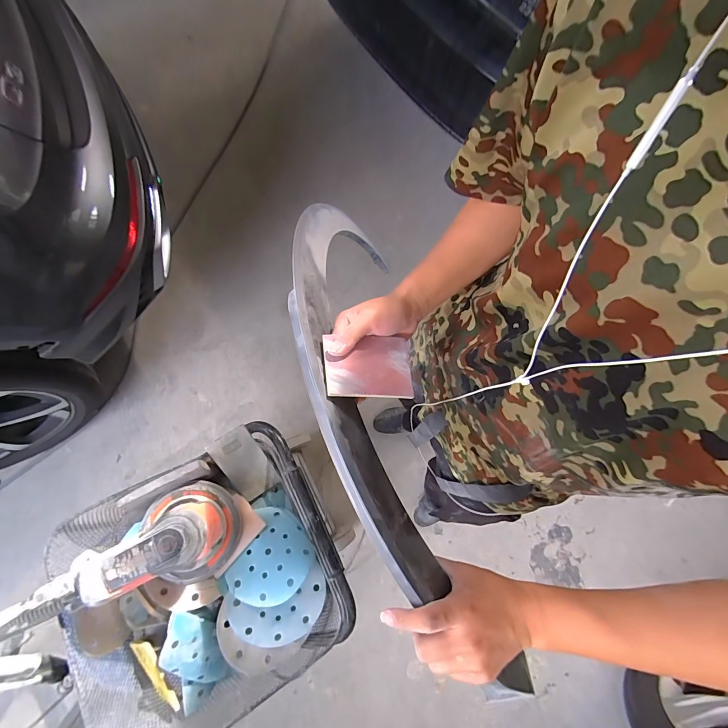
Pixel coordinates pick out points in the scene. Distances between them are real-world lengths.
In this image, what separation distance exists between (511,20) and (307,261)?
3.629 feet

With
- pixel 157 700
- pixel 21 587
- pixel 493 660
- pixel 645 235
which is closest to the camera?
pixel 645 235

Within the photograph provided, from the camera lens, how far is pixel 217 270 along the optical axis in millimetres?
1448

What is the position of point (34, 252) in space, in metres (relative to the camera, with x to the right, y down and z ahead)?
(-0.774, -0.261, 0.822)

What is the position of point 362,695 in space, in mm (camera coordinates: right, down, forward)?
(-5, 1135, 1197)

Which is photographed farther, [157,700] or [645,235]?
[157,700]

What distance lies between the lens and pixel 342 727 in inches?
45.44

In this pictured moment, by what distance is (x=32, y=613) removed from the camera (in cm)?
44.0

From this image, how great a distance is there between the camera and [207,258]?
143.7cm

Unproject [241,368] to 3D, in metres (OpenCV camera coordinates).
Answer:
(-0.478, 0.019, 1.369)

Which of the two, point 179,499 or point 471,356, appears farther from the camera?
point 179,499

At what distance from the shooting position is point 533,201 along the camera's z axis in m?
0.300

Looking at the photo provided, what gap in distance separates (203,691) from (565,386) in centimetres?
65.5

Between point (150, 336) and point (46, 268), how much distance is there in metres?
0.541

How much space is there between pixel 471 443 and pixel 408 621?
0.721ft

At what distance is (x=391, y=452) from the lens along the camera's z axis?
4.424 feet

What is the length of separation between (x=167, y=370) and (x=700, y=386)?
62.06 inches

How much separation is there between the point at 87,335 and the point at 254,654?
2.890ft

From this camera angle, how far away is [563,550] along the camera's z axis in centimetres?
128.8

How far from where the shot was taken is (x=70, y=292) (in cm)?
90.8

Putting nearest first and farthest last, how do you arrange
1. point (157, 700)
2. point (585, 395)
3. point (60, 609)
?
point (585, 395), point (60, 609), point (157, 700)

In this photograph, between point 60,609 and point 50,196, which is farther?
point 50,196

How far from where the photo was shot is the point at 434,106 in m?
1.273
